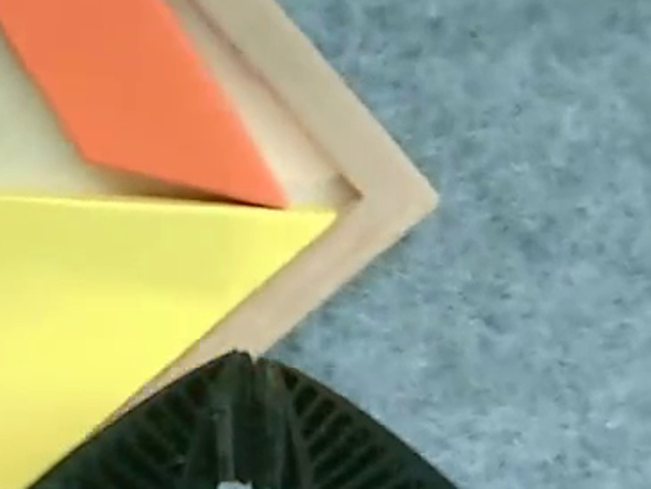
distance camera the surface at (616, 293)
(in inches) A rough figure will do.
6
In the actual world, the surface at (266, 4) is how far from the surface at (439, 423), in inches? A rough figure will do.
3
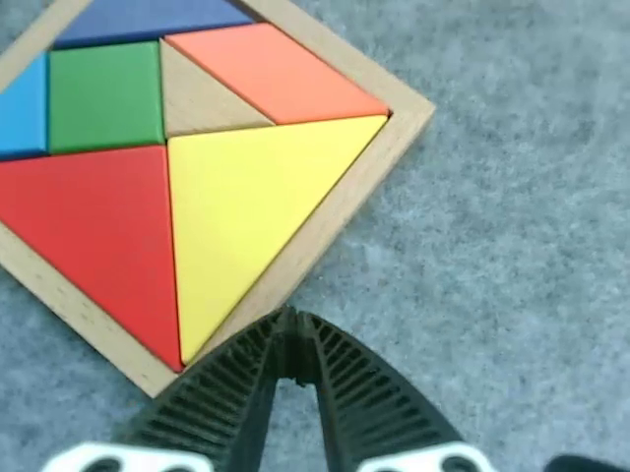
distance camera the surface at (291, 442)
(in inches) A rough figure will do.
5
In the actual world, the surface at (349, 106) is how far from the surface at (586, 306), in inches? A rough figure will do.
4
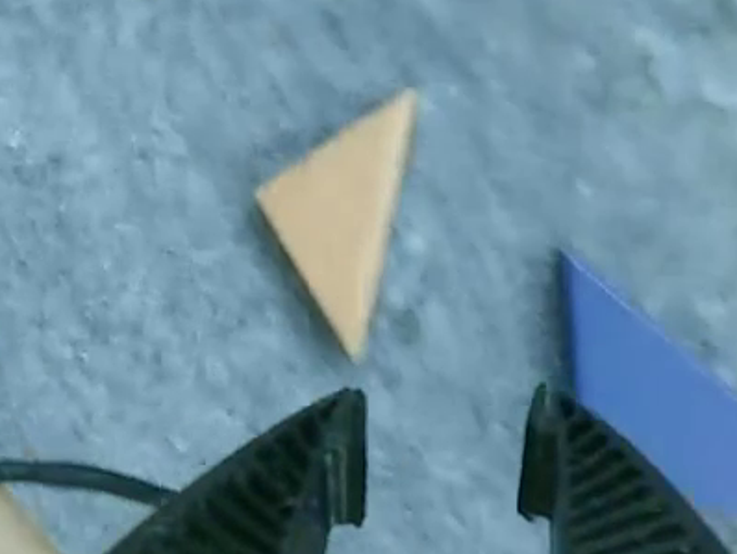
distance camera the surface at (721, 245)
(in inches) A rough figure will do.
6
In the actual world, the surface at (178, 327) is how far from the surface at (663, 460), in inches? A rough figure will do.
4
